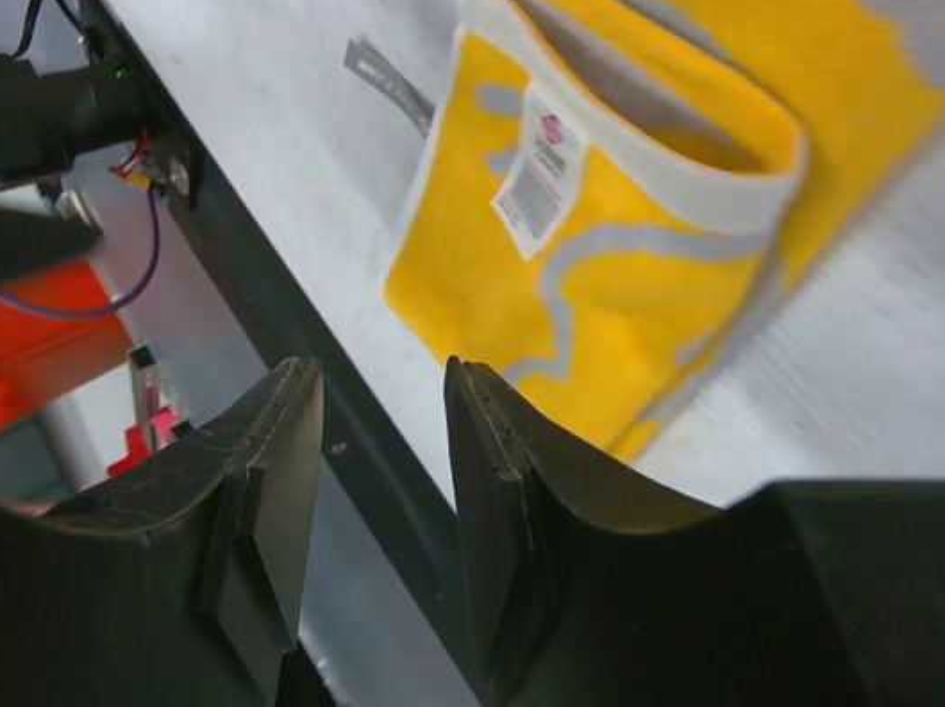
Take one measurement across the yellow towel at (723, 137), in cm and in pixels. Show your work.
Physical span ≈ 12.2 cm
Endpoints: (456, 69), (880, 178)
Apparent span = √((880 − 456)² + (178 − 69)²) = 438 px
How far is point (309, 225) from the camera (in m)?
0.396
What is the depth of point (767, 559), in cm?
3.4
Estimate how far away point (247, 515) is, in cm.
7.9
